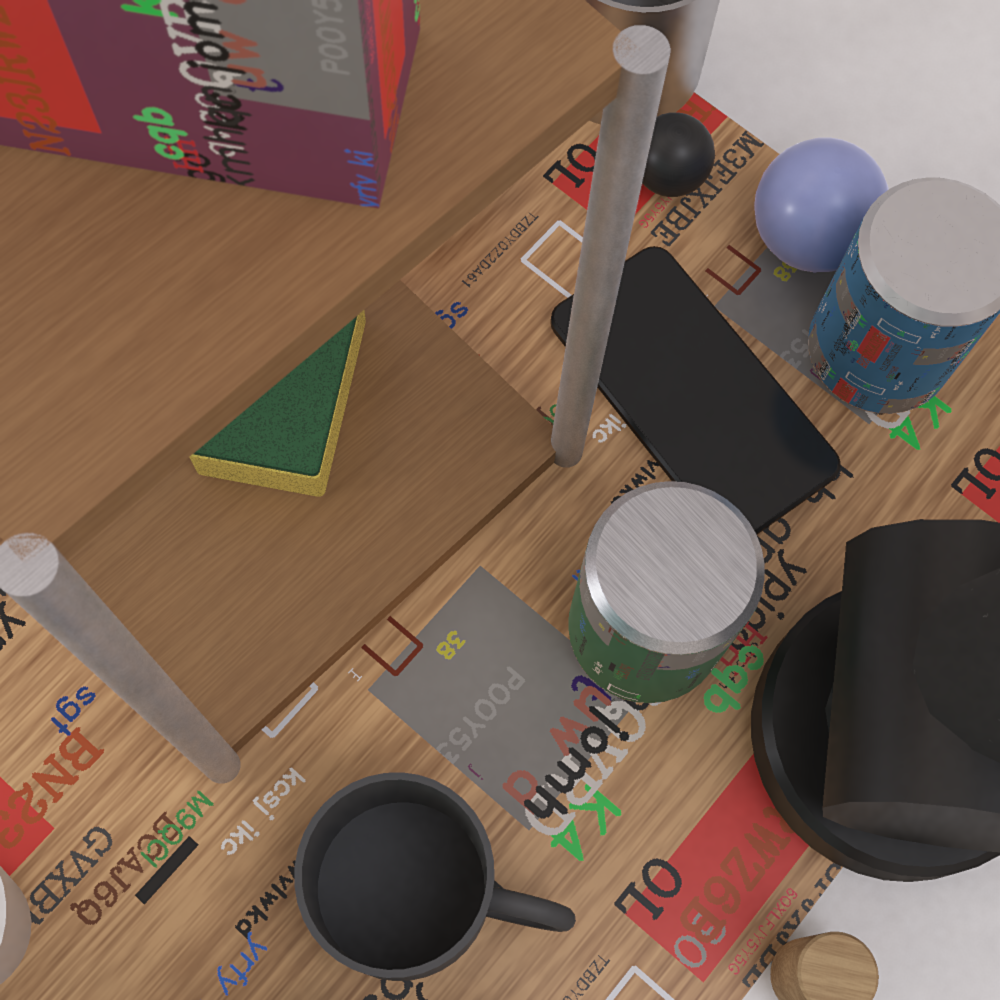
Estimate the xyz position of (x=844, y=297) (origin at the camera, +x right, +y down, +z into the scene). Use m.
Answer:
(0.159, -0.094, 0.689)

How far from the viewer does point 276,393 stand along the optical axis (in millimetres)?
692

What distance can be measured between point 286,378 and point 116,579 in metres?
0.123

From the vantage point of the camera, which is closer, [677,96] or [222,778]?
[222,778]

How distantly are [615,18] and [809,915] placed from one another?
429 millimetres

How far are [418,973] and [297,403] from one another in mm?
261

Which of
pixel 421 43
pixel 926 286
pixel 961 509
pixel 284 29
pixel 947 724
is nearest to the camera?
pixel 284 29

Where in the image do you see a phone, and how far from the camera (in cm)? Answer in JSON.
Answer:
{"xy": [704, 395], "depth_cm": 74.4}

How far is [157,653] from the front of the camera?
27.06 inches

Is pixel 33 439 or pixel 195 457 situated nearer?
pixel 33 439

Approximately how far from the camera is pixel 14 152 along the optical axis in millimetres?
414

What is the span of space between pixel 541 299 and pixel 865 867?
0.320 meters

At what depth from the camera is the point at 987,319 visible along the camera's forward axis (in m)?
0.656

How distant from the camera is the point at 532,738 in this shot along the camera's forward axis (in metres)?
0.695

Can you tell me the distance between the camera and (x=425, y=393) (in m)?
0.732

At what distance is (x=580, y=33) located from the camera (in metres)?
0.431

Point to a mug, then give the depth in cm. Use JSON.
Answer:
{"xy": [404, 879], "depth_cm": 66.9}

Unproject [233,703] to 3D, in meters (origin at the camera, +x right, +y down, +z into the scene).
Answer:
(-0.122, 0.093, 0.681)

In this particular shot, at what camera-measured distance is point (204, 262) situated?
0.405 m
